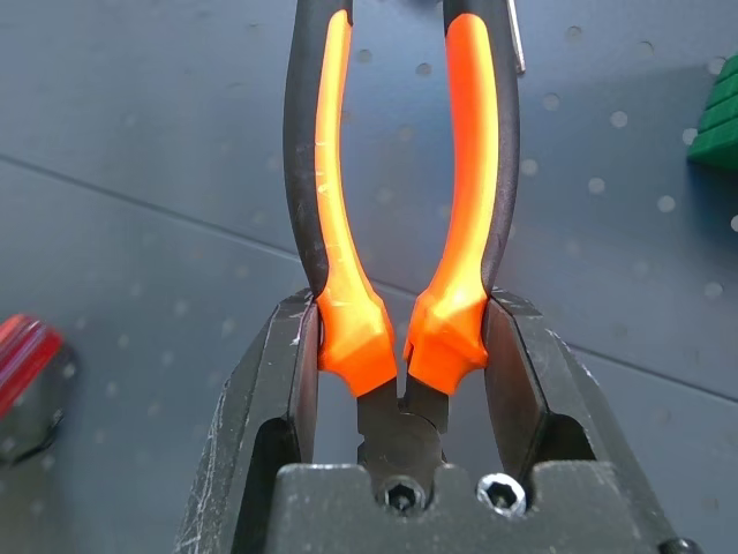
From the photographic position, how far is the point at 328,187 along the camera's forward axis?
11.8 centimetres

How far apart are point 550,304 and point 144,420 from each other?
0.187 meters

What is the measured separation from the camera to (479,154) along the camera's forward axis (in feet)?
0.383

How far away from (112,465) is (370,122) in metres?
0.199

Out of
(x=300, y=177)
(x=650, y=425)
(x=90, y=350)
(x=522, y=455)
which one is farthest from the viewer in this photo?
(x=90, y=350)

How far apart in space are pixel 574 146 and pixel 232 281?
150 millimetres

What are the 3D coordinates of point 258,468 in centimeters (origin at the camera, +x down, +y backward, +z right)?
(3.5, -8.1, -1.9)

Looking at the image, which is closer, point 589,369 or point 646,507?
point 646,507

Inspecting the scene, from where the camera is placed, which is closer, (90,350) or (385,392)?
(385,392)

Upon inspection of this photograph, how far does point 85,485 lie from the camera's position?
0.714 ft

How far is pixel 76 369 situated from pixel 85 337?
0.056ft

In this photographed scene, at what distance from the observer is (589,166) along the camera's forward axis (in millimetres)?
170

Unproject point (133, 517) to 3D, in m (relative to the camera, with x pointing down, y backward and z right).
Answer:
(0.116, -0.212, -0.110)

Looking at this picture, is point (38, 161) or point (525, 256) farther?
point (38, 161)

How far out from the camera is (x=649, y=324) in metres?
0.164

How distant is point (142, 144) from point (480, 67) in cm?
16.2

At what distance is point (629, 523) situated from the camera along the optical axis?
2.45 inches

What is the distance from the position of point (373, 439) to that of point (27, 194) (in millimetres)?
216

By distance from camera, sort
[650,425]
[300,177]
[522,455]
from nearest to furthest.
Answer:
[522,455], [300,177], [650,425]

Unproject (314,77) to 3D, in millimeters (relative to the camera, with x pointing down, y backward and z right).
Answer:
(-50, -115, -13)

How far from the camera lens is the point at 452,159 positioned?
0.589 feet

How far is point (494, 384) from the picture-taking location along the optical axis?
118 mm

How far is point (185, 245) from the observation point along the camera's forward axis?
0.669 ft
